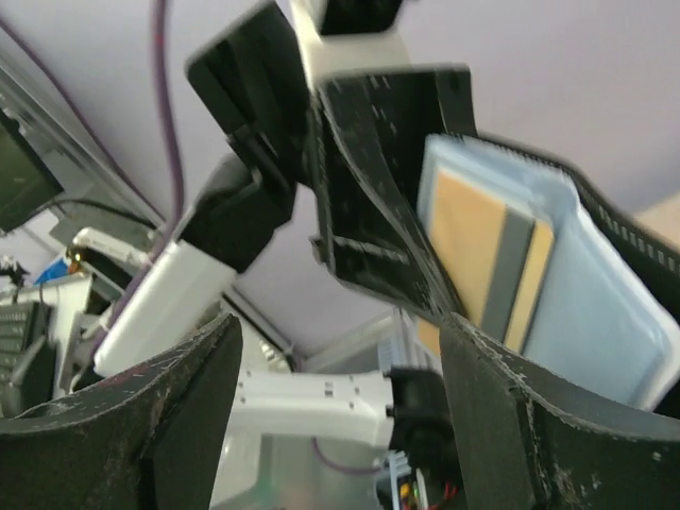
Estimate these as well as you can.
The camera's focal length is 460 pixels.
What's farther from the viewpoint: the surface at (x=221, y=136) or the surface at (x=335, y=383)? The surface at (x=221, y=136) is further.
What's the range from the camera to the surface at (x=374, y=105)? Its depth is about 21.4 cm.
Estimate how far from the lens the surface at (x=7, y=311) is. Looks like 63.4 cm.
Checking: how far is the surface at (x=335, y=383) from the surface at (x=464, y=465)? About 37.9 cm.
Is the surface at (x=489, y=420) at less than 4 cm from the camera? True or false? False
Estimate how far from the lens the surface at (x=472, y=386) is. It's roughly 10.9 cm from the lens.
